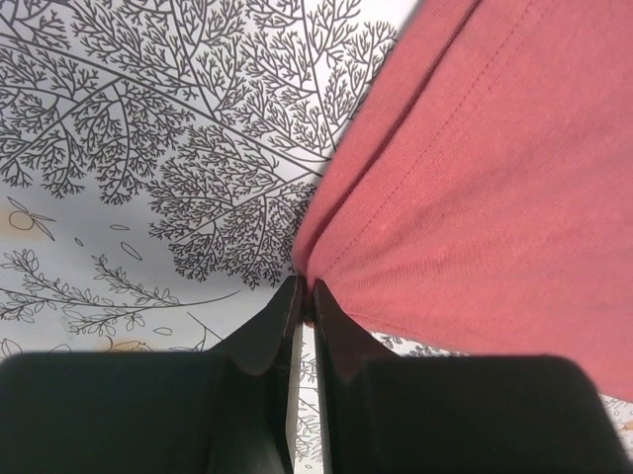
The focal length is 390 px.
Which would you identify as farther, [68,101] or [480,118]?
[480,118]

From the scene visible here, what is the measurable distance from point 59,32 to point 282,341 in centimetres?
9.5

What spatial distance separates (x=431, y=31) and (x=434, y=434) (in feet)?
0.38

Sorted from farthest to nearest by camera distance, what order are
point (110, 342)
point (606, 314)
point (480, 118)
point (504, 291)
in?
point (606, 314)
point (504, 291)
point (110, 342)
point (480, 118)

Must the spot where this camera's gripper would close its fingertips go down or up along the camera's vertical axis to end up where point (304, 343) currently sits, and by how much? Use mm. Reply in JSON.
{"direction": "down", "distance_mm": 27}

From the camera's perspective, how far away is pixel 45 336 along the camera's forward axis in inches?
5.72

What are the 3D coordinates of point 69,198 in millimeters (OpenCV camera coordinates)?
(-75, -13, 120)

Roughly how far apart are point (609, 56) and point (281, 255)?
0.13 meters

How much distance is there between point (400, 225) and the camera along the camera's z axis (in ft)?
0.47

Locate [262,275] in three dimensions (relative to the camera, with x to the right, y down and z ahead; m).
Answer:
(-0.018, 0.013, 0.149)

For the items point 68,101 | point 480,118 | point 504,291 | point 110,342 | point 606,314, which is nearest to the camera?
point 68,101

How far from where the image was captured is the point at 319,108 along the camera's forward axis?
0.392ft

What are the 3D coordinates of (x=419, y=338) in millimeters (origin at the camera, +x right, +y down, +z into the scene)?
(53, 46, 183)

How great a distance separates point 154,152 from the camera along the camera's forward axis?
0.385ft

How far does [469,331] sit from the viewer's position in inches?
7.41

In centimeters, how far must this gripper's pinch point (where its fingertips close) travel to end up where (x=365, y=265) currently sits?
2.5

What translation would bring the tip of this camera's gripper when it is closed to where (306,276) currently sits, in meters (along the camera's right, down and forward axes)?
(0.000, -0.004, 0.003)

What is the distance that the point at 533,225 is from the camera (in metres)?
0.16

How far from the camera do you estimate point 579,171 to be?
14.6 cm

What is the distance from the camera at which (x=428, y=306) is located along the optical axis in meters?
0.17

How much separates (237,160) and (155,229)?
3.7 centimetres

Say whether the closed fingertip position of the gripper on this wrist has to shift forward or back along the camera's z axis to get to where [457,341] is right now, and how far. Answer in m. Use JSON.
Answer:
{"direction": "forward", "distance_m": 0.041}

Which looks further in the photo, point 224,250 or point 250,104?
point 224,250

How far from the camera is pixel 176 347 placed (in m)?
0.16

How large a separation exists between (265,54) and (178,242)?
68 mm

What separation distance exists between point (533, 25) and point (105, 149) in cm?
13.3

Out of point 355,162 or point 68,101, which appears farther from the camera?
point 355,162
